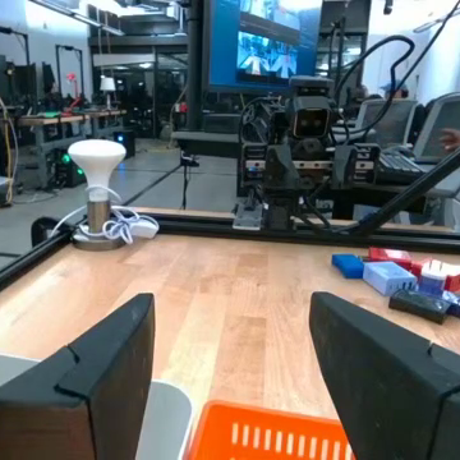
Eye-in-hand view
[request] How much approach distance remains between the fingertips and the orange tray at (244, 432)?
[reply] about 102 millimeters
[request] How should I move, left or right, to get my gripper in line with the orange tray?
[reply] right
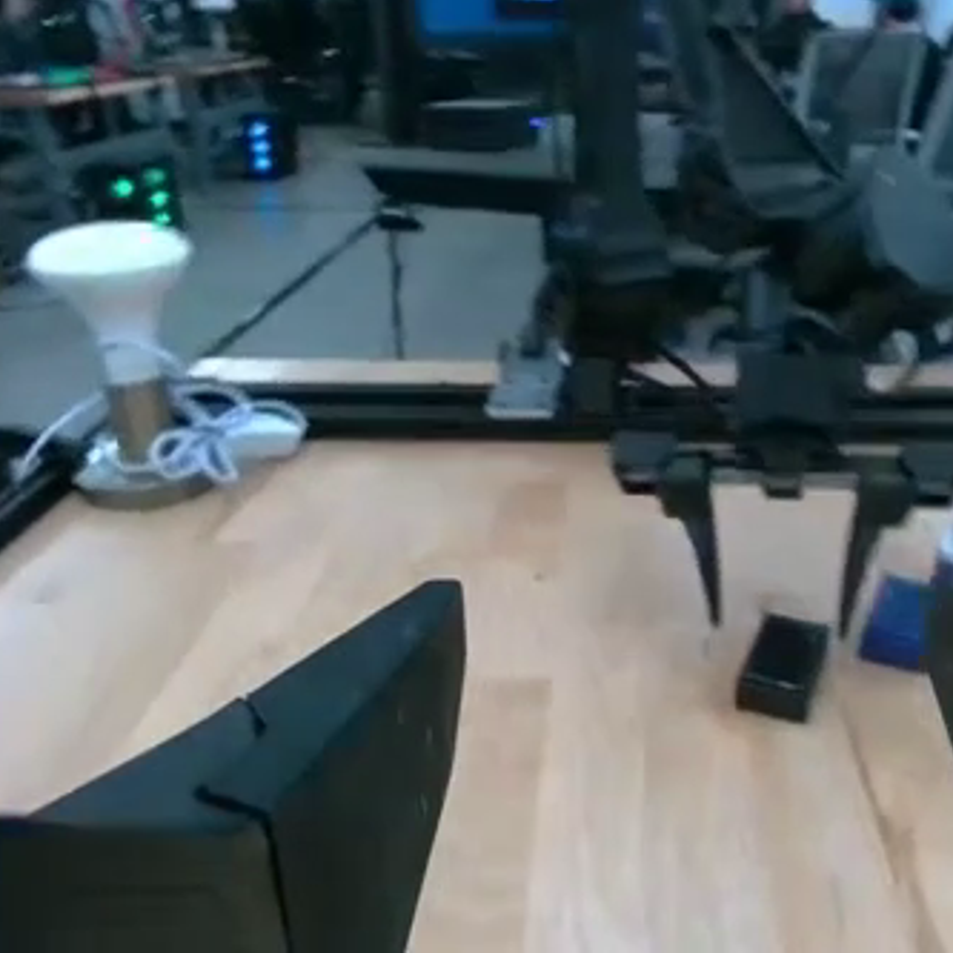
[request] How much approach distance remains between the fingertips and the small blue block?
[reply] about 326 millimeters
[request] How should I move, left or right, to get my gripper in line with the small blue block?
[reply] right
